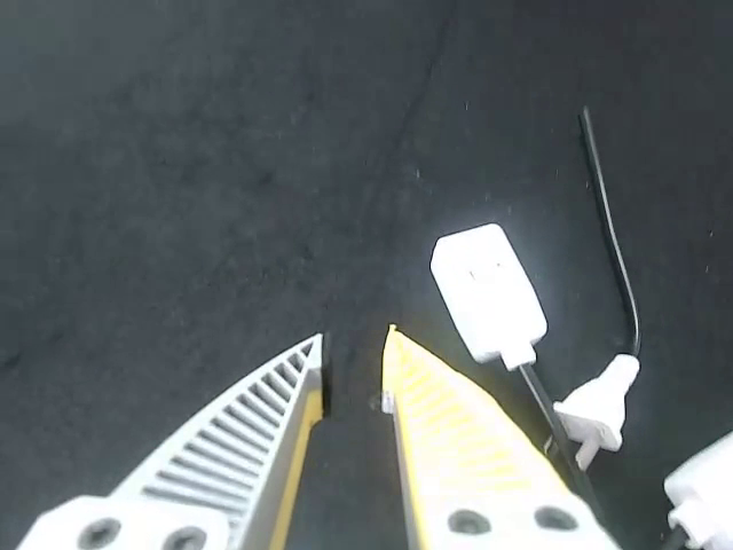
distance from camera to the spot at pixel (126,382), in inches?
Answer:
The depth of the spot at pixel (126,382) is 8.1 in.
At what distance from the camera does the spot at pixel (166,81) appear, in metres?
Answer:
The spot at pixel (166,81) has a depth from the camera of 0.279 m.
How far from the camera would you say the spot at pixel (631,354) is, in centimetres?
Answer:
The range from the camera to the spot at pixel (631,354) is 21.2 cm.
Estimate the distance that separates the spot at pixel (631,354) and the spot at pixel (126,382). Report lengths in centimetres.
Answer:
The direct distance between the spot at pixel (631,354) and the spot at pixel (126,382) works out to 20.2 cm.
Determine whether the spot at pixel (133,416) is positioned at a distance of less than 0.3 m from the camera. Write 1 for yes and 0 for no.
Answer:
1
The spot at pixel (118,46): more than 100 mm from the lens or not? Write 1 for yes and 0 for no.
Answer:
1
